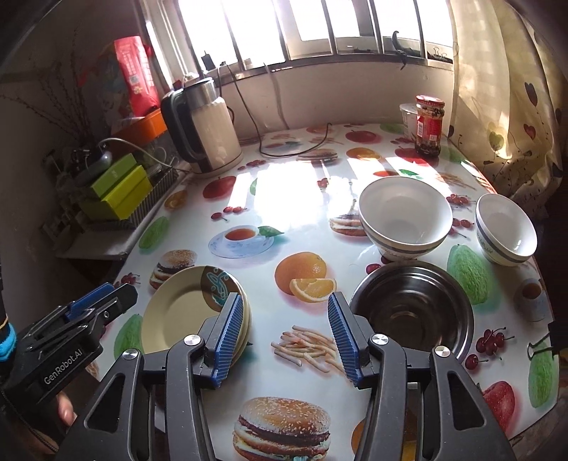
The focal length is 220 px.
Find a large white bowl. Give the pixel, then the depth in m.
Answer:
(405, 216), 0.236 m

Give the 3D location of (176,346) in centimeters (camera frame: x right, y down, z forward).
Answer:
(-4.2, 4.2, 7.1)

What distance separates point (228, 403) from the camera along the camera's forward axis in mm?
174

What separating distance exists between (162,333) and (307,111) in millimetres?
660

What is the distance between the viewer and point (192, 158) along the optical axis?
414 millimetres

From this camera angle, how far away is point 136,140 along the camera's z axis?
18.94 inches

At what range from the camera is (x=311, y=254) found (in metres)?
0.28

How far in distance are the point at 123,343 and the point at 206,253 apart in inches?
8.15

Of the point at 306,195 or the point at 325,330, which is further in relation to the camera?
the point at 306,195

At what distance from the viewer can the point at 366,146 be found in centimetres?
45.2

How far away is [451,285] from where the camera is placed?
167mm

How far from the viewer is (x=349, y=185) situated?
0.36 metres

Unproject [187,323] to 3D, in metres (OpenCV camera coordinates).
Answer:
(-0.117, 0.101, 0.235)

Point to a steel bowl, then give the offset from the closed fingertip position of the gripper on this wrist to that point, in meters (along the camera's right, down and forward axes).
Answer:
(411,308), offset (0.135, 0.035, 0.065)

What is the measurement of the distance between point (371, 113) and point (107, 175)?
2.489 feet

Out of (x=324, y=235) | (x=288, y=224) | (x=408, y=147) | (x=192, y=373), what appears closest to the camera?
(x=192, y=373)

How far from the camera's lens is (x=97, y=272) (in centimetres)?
64.6

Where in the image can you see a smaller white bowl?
(506,227)

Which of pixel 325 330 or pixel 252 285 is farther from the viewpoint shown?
pixel 252 285

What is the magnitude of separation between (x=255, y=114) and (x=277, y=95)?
3.84 inches
